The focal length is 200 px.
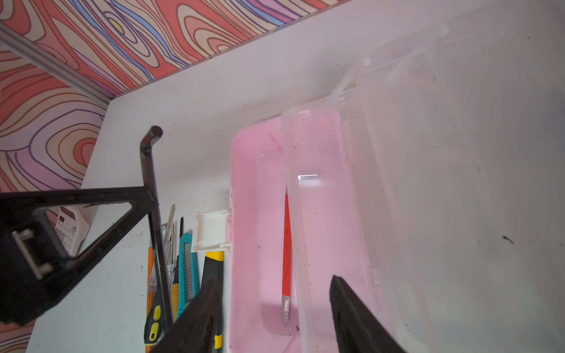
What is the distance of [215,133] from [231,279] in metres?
0.283

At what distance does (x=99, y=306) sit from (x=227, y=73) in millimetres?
535

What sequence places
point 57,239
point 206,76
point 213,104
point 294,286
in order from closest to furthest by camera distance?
point 57,239
point 294,286
point 213,104
point 206,76

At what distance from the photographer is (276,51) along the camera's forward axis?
1.398 feet

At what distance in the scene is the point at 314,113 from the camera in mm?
229

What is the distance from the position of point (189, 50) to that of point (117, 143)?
0.322 m

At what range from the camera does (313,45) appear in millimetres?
389

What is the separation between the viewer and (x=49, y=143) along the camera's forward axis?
56.5 cm

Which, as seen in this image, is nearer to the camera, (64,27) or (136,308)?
(136,308)

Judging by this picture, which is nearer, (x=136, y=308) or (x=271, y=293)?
(x=271, y=293)

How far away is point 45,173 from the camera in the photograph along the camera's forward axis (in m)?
0.551

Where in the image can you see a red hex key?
(287,244)

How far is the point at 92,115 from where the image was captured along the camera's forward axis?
0.667 metres

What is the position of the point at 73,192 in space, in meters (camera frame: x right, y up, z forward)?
(-0.129, -0.010, 0.128)

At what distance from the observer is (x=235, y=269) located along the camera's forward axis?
23.8 cm

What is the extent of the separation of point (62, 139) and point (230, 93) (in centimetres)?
55.8

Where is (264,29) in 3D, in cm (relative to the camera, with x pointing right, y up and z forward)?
(-1.7, 33.2, 47.9)

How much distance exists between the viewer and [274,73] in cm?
40.9
